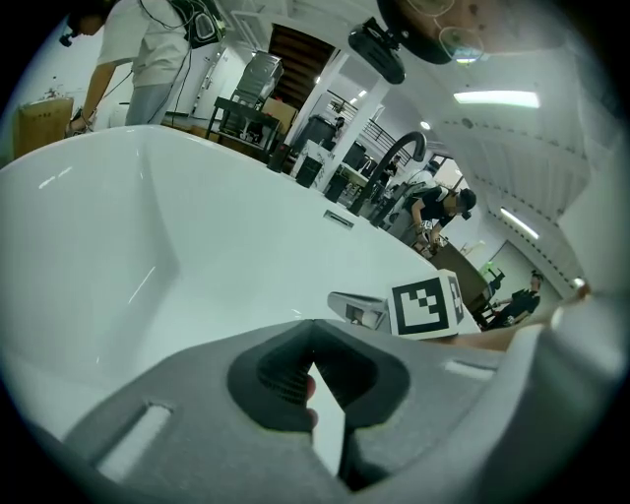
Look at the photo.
Which is farther away in this picture, the dark curved faucet at (x=396, y=149) or pixel (x=338, y=150)? Reply in plain English. Answer: Pixel (x=338, y=150) is the farther one.
Check if pixel (x=192, y=238) is closer to camera than pixel (x=416, y=265). (yes/no) Answer: Yes.
How far is pixel (x=365, y=122) from where the picture was taken? Reply in plain English. Answer: Somewhere near 207.2 centimetres.
What's the depth of pixel (x=213, y=308) in this frame? Reply in plain English. Answer: I'd say 46.8 centimetres.
Pixel (x=218, y=300) or pixel (x=204, y=165): which one is nearer the camera? Reply in plain English. Answer: That would be pixel (x=204, y=165).
If you measured straight from the dark curved faucet at (x=396, y=149) to pixel (x=192, y=238) with a ruler, what would you get? Reply in plain English. Answer: That's roughly 70.4 centimetres.
How far from pixel (x=365, y=122) is pixel (x=213, y=308)? Reply in plain English. Answer: They're about 320.7 centimetres apart.
